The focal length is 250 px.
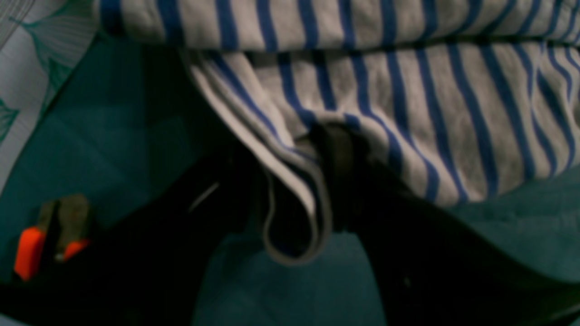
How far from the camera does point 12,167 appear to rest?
0.10 meters

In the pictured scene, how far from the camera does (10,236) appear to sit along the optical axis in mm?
106

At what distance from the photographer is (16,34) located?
0.10 m

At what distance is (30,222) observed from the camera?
0.349 feet

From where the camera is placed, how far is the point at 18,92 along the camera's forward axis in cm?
10.1

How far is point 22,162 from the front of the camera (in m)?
0.10

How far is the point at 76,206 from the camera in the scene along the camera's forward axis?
0.350 feet

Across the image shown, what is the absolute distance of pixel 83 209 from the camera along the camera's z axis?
0.11 metres
